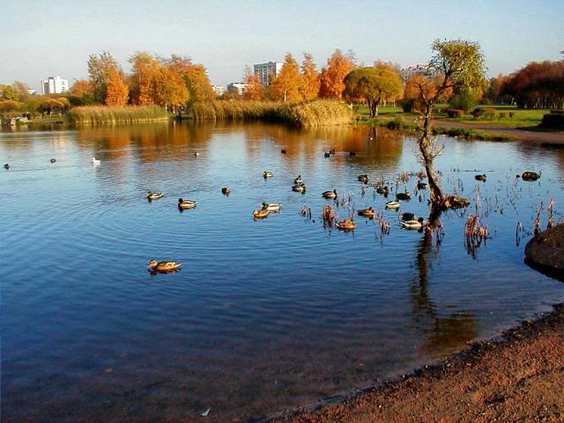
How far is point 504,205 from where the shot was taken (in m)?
21.9

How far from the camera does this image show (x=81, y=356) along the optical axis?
1006cm

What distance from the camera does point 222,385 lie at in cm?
882

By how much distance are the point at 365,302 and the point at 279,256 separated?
422 cm

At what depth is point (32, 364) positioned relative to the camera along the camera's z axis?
32.2 feet

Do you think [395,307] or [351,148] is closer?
[395,307]

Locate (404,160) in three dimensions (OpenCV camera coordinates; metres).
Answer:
(8.83, -3.67, 36.19)

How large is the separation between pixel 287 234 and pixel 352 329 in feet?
25.1

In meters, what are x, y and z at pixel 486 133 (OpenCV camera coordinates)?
(19.43, -7.43, 47.62)

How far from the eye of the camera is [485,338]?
1025 cm

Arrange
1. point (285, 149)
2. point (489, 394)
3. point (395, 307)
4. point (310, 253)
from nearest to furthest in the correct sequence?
point (489, 394), point (395, 307), point (310, 253), point (285, 149)

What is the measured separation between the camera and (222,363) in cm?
959

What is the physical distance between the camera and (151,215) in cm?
2145

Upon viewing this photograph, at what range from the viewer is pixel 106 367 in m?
9.58

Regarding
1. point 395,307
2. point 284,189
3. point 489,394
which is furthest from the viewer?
point 284,189

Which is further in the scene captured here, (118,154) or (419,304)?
(118,154)

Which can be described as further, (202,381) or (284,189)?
(284,189)

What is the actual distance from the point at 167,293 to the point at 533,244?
10773mm

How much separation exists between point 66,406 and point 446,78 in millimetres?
18379

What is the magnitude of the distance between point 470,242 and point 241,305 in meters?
8.73

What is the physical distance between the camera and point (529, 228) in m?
18.4

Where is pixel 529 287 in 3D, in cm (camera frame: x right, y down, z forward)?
(647, 200, 1309)

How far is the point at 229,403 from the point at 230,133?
2244 inches
